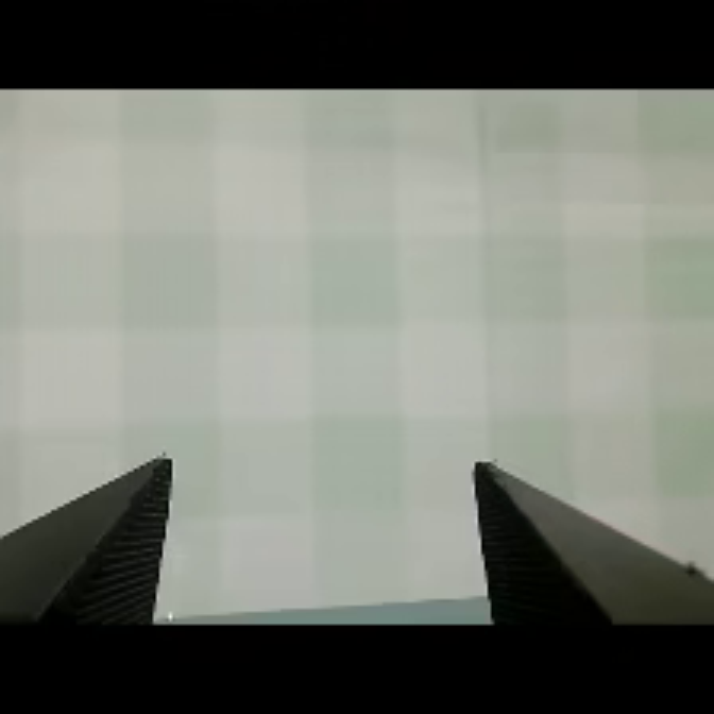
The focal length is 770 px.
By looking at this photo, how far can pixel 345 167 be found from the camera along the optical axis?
0.33m

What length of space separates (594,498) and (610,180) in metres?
0.14

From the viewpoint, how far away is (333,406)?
321 millimetres

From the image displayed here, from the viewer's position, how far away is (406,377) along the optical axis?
326 mm

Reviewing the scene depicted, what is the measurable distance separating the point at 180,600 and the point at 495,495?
22.3cm

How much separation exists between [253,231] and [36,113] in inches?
3.85

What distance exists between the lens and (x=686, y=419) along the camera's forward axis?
0.35 meters

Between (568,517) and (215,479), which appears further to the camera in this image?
(215,479)

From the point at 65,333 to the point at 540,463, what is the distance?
0.21 metres

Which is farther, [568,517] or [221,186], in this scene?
[221,186]

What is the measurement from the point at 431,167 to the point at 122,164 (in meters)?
0.13

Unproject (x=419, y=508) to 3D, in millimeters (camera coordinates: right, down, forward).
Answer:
(37, 59, 324)

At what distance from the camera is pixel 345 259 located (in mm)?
325

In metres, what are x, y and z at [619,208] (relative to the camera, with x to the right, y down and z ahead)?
(0.130, -0.073, 0.346)

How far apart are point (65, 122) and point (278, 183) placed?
0.09 meters

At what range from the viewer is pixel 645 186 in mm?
349

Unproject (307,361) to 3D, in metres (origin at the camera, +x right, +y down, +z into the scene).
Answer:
(-0.011, -0.003, 0.320)

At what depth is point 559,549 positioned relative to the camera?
0.297 feet

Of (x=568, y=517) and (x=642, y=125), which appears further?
(x=642, y=125)

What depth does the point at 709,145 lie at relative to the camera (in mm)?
355

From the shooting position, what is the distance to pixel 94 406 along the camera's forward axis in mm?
305
